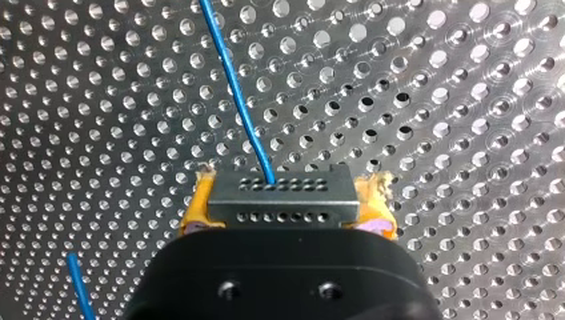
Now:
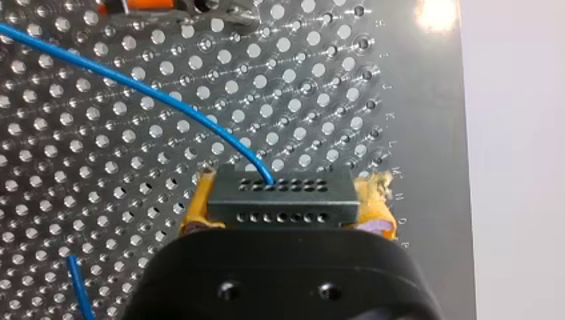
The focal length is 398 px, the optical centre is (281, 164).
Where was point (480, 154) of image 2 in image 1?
out of view
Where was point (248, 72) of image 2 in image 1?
out of view
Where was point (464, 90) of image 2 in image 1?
out of view
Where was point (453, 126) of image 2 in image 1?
out of view
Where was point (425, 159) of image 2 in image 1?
out of view
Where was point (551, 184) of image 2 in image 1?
out of view
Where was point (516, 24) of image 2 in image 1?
out of view
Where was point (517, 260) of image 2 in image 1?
out of view
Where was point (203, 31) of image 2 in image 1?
out of view
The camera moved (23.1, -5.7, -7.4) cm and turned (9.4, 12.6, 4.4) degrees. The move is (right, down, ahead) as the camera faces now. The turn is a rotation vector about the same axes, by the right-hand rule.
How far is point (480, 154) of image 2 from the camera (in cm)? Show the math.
Same point in image 1: out of view, so can't triangulate
Depth ≈ 28.6 cm
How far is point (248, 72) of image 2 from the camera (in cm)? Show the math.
Same point in image 1: out of view, so can't triangulate
Depth ≈ 27.0 cm
